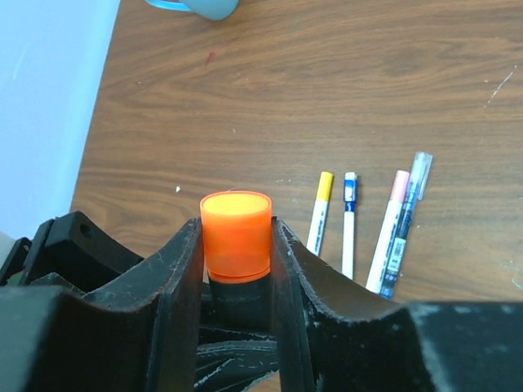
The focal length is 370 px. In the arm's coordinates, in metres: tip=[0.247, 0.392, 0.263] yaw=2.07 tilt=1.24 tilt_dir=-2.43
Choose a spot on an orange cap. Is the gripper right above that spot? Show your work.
Orange cap: at (236, 216)
Spot straight below the gripper: (373, 270)
Offset right in the picture ≈ 0.010 m, after correcting for the viewing angle (in raw pixels, the point is left of the landing spot)
Offset up in the picture ≈ 0.000 m
Picture right, in the arm's axes = (cos(yaw), sin(yaw)) = (cos(2.07), sin(2.07)) = (-0.479, 0.878)
Picture up, in the arm's axes = (-sin(yaw), cos(yaw)) = (-0.878, -0.479)
Move = offset right × picture right + offset up × picture up = 0.010 × (-0.479, 0.878) + 0.000 × (-0.878, -0.479) = (-0.005, 0.009) m
Goal = tip + move = (0.247, 0.392) + (-0.005, 0.009) = (0.242, 0.401) m
Length of the move = √((-0.005)² + 0.009²) = 0.010 m
Lined up (within 0.02 m)? 0.010 < 0.02, so yes
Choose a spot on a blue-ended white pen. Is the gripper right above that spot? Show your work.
Blue-ended white pen: at (350, 186)
Spot straight below the gripper: (373, 270)
Offset right in the picture ≈ -0.013 m
Offset up in the picture ≈ 0.081 m
Picture right, in the arm's axes = (cos(yaw), sin(yaw)) = (cos(2.07), sin(2.07)) = (-0.479, 0.878)
Picture up, in the arm's axes = (-sin(yaw), cos(yaw)) = (-0.878, -0.479)
Move = offset right × picture right + offset up × picture up = -0.013 × (-0.479, 0.878) + 0.081 × (-0.878, -0.479) = (-0.065, -0.050) m
Goal = tip + move = (0.247, 0.392) + (-0.065, -0.050) = (0.182, 0.342) m
Length of the move = √((-0.065)² + (-0.050)²) = 0.082 m
Lined up (within 0.02 m)? 0.082 ≥ 0.02, so no
